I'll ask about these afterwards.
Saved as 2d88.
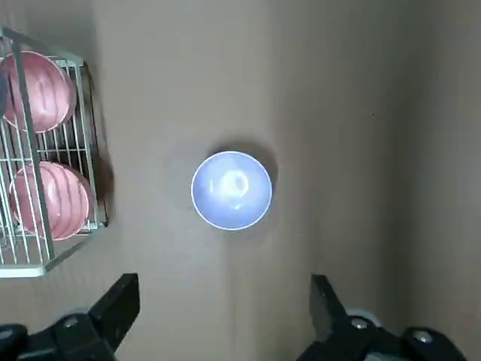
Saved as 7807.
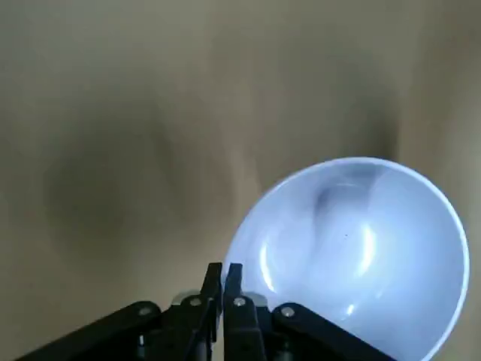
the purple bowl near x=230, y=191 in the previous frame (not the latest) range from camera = 530 millimetres
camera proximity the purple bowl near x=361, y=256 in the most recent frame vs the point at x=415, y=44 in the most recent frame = the purple bowl near x=361, y=256 in the most recent frame
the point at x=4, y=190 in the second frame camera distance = 209 millimetres
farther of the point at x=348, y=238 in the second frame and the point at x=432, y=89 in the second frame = the point at x=432, y=89 in the second frame
